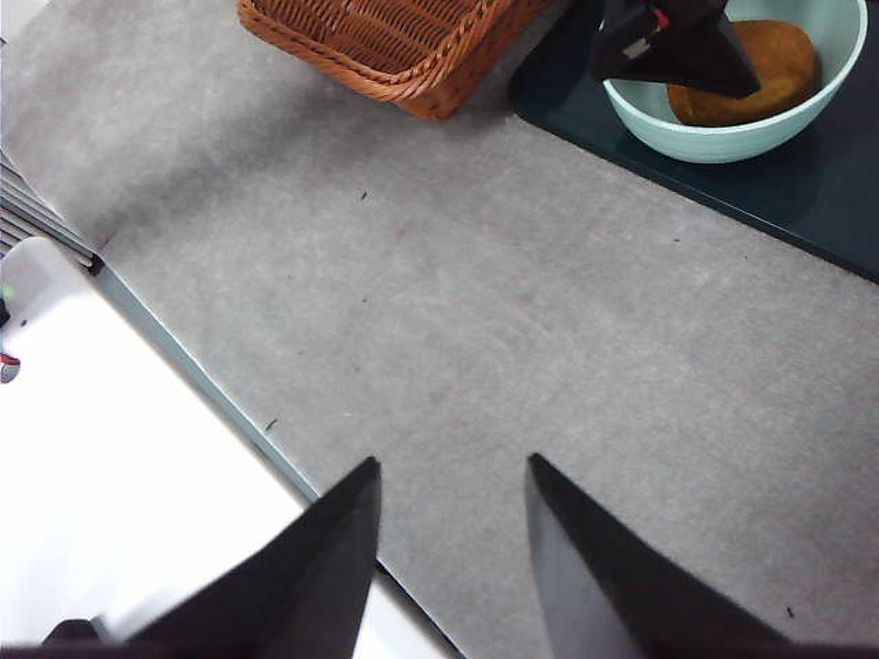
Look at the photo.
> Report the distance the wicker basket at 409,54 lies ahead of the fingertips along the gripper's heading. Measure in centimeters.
36.3 centimeters.
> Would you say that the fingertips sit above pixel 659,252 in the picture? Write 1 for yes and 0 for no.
0.
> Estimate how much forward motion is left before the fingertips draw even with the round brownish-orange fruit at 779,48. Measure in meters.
0.216 meters.
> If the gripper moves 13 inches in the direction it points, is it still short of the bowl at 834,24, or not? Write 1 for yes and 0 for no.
0
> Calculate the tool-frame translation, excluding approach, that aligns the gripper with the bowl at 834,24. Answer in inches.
7.1 inches right and 4.0 inches up.
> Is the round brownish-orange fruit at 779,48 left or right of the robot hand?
Right.
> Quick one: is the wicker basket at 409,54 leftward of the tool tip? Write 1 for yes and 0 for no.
1
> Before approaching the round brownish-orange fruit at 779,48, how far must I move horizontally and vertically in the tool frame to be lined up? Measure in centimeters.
15.5 centimeters right and 8.9 centimeters up.
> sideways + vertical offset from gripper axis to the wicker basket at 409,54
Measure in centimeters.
2.8 centimeters left and 9.3 centimeters up.
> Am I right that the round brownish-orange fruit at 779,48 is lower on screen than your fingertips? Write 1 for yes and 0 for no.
0.
